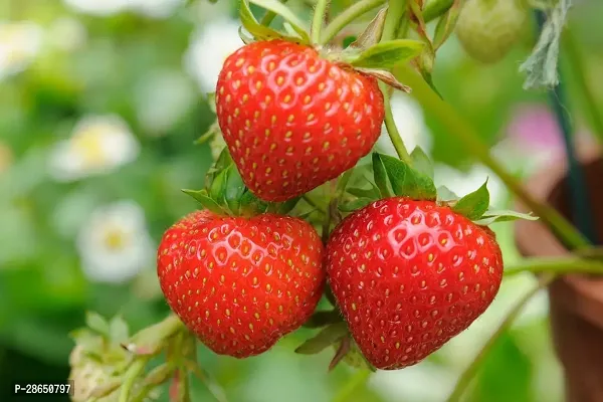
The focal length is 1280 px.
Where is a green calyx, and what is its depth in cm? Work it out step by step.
Pixel: (423, 189)
Edges: (347, 189), (536, 217)
Size in pixels = sqrt((536 - 347)^2 + (217 - 189)^2) = 191 px
True size ≈ 3.7 cm
Depth = focal length * true size / size in pixels = 1280 * 3.7 / 191 = 24.8 cm
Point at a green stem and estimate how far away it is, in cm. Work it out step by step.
Pixel: (485, 158)
Edges: (397, 69), (586, 246)
Size in pixels = sqrt((586 - 397)^2 + (246 - 69)^2) = 259 px
True size ≈ 6.7 cm
Depth = focal length * true size / size in pixels = 1280 * 6.7 / 259 = 33.1 cm
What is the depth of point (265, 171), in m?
0.23
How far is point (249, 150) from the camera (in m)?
0.23
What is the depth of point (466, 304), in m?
0.24
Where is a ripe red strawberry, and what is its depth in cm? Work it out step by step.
Pixel: (411, 277)
Edges: (339, 306), (495, 243)
Size in pixels = sqrt((495 - 339)^2 + (306 - 243)^2) = 168 px
True size ≈ 3.2 cm
Depth = focal length * true size / size in pixels = 1280 * 3.2 / 168 = 24.4 cm
